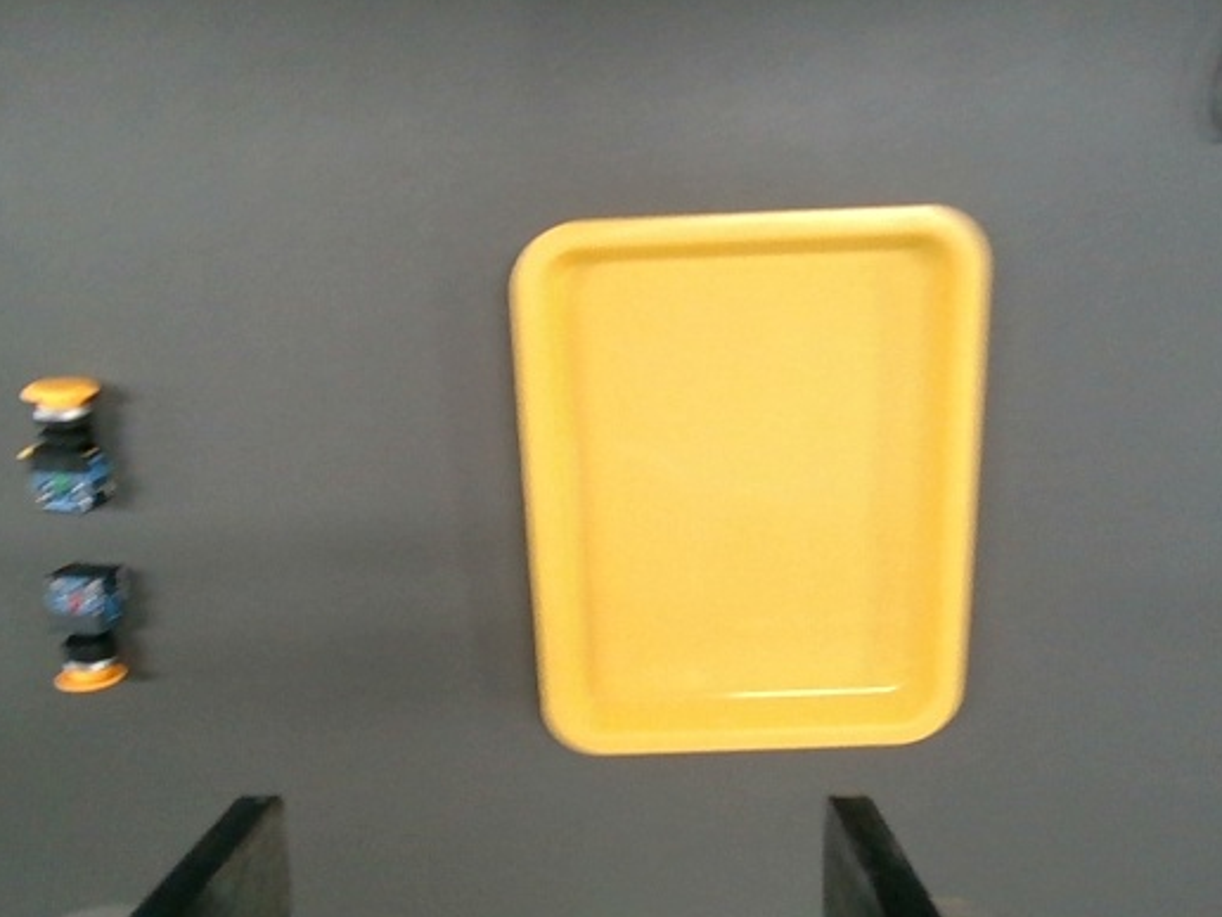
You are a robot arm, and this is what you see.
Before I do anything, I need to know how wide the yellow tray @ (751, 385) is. Approx. 0.269 m
